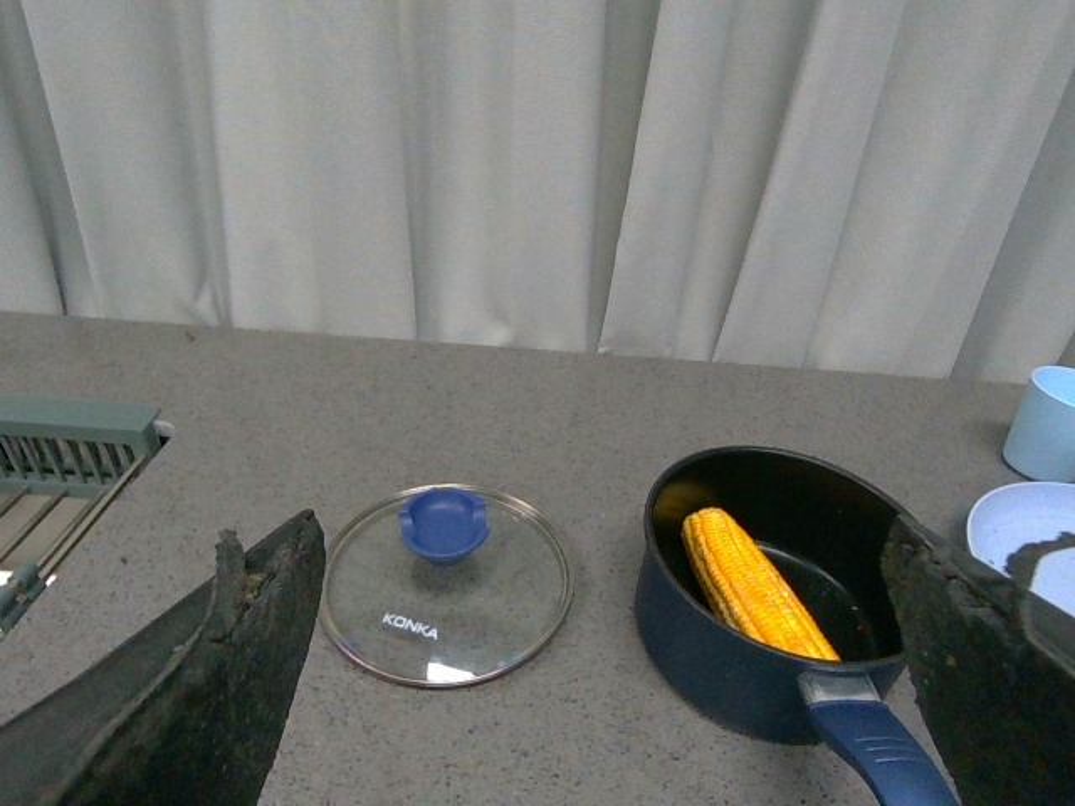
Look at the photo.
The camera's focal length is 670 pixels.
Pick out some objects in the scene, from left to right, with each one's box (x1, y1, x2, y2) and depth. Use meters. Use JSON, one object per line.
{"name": "green dish rack", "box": [0, 395, 166, 638], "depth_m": 0.599}
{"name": "glass pot lid", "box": [321, 485, 574, 688], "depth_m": 0.442}
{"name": "dark blue pot", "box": [635, 447, 907, 744], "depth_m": 0.447}
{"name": "yellow corn cob", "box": [682, 509, 840, 660], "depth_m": 0.388}
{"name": "white plate", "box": [968, 482, 1075, 616], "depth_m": 0.522}
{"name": "light blue cup", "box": [1003, 366, 1075, 482], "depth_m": 0.571}

